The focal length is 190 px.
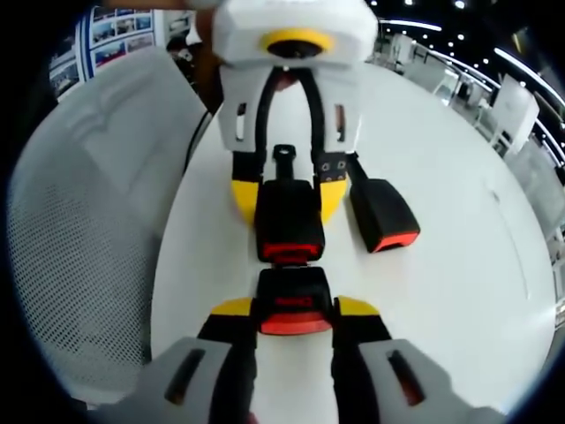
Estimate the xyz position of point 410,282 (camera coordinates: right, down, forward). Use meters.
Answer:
(0.112, 0.060, 0.139)

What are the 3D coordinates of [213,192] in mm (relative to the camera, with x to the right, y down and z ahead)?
(-81, -27, 189)

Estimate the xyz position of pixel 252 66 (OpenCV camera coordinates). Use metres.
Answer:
(-0.023, -0.093, 0.087)

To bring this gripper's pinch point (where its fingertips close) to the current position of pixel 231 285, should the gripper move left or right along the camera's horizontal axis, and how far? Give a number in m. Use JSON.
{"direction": "left", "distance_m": 0.049}

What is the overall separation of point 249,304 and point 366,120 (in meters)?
0.362

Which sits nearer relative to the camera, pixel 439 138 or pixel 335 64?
pixel 335 64

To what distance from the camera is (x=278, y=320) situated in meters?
0.102

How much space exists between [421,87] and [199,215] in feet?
5.212

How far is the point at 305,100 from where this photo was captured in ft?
1.128

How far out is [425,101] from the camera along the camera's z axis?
0.554 metres

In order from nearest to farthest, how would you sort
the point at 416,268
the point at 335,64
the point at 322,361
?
the point at 335,64
the point at 322,361
the point at 416,268

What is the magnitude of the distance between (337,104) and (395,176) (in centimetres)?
15.6

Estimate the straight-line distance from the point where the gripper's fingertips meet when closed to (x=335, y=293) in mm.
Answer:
35

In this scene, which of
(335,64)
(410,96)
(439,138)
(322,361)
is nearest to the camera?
(335,64)

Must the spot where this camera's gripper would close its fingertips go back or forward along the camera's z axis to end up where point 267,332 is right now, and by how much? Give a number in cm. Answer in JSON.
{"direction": "back", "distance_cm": 2.2}

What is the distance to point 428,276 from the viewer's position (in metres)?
0.141

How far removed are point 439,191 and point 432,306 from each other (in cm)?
17.4

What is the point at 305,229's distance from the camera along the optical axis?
135mm

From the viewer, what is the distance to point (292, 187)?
0.531 ft

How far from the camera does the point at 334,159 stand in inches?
5.01

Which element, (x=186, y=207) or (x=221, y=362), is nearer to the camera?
(x=221, y=362)

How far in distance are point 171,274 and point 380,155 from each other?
295 mm

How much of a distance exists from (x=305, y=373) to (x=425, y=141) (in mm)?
430

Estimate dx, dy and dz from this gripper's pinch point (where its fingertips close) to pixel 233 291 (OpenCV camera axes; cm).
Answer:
(-4.7, -0.4, 0.8)

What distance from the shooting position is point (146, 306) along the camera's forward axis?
130mm

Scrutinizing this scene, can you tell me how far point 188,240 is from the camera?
0.511ft
